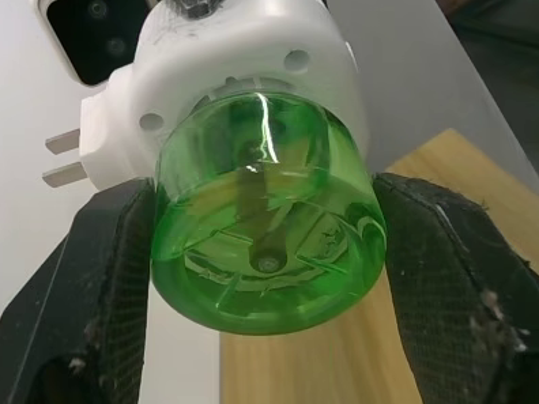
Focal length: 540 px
How far is the bottle from me, looking through this camera?
Answer: It's 9.0 centimetres away.
What does the bottle measure across?
Answer: Roughly 3.8 centimetres.
